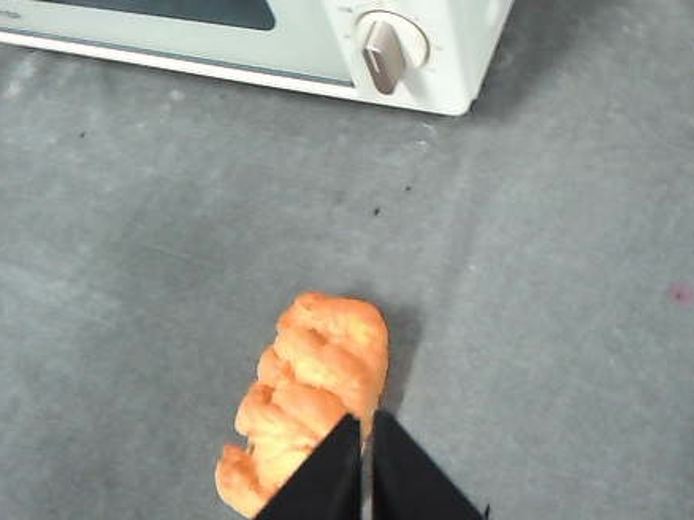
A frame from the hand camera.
<question>What distance separates the spot at pixel (x=507, y=67) from the camera? (in millimetres)</question>
<answer>Maybe 411 mm.</answer>
<question>What distance separates the spot at pixel (x=138, y=454) from the camera? (in millimetres)</question>
<answer>Maybe 364 mm.</answer>
<question>What distance separates the spot at pixel (x=61, y=172) from the camera? (in millimetres)</question>
<answer>Maybe 469 mm.</answer>
<question>What distance separates the spot at pixel (x=577, y=154) from the camera? (in millimetres)</question>
<answer>Maybe 374 mm.</answer>
<question>What distance separates the spot at pixel (x=417, y=30) from the camera? (in millimetres)</question>
<answer>Maybe 320 mm.</answer>
<question>What distance separates the spot at pixel (x=621, y=379) from the camera? (in millimetres)</question>
<answer>Maybe 318 mm.</answer>
